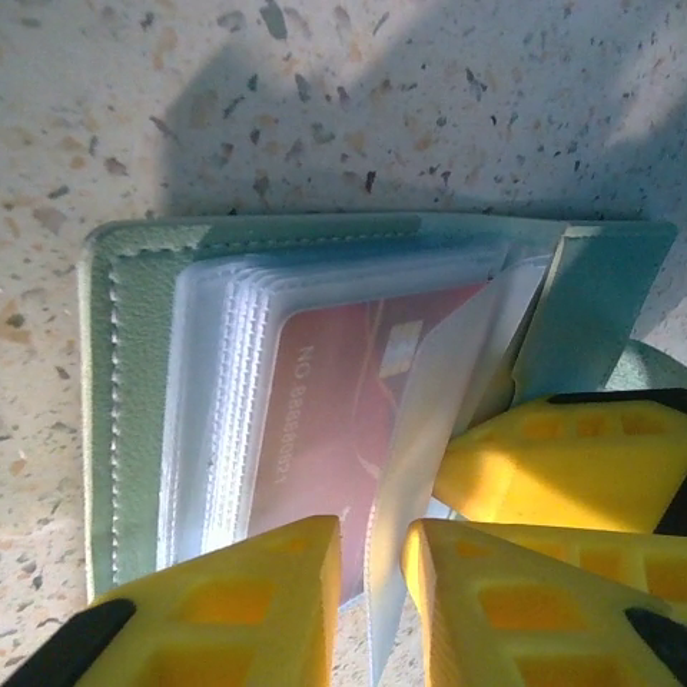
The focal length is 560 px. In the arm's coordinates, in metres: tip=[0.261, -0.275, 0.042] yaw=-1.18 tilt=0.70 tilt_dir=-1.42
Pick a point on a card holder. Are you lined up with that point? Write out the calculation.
Card holder: pixel (129, 401)
Going straight down, the gripper lands at: (318, 480)
Gap right in the picture ≈ -0.025 m
Gap up in the picture ≈ 0.030 m
Picture right, in the arm's axes = (cos(yaw), sin(yaw)) = (cos(-1.18), sin(-1.18)) = (0.381, -0.925)
Picture up, in the arm's axes = (-sin(yaw), cos(yaw)) = (0.925, 0.381)
Move = gap right × picture right + gap up × picture up = -0.025 × (0.381, -0.925) + 0.030 × (0.925, 0.381) = (0.018, 0.035) m
Target = tip + move = (0.261, -0.275) + (0.018, 0.035) = (0.279, -0.240) m
Length of the move = √(0.018² + 0.035²) = 0.039 m
Lined up (within 0.02 m)? 0.039 ≥ 0.02, so no
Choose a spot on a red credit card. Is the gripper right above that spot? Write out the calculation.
Red credit card: pixel (344, 415)
Going straight down, the gripper lands at: (318, 480)
Gap right in the picture ≈ 0.008 m
Gap up in the picture ≈ 0.013 m
Picture right, in the arm's axes = (cos(yaw), sin(yaw)) = (cos(-1.18), sin(-1.18)) = (0.381, -0.925)
Picture up, in the arm's axes = (-sin(yaw), cos(yaw)) = (0.925, 0.381)
Move = gap right × picture right + gap up × picture up = 0.008 × (0.381, -0.925) + 0.013 × (0.925, 0.381) = (0.015, -0.002) m
Target = tip + move = (0.261, -0.275) + (0.015, -0.002) = (0.276, -0.277) m
Length of the move = √(0.015² + (-0.002)²) = 0.015 m
Lined up (within 0.02 m)? 0.015 < 0.02, so yes
